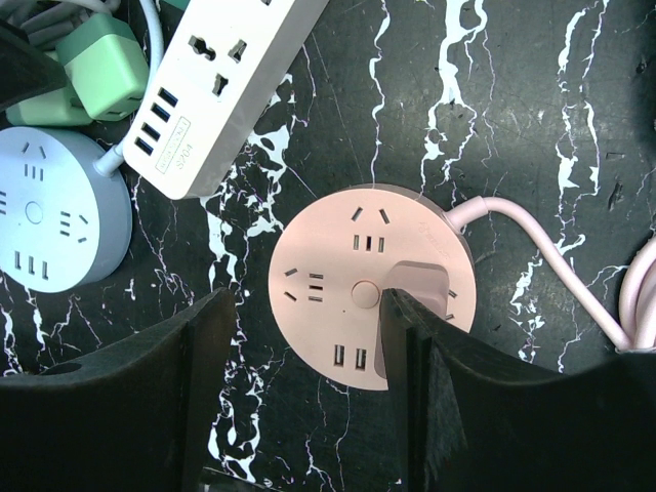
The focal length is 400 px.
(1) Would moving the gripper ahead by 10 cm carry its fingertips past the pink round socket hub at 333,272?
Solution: yes
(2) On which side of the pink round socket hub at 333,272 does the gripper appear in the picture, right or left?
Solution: left
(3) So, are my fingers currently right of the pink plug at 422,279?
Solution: no
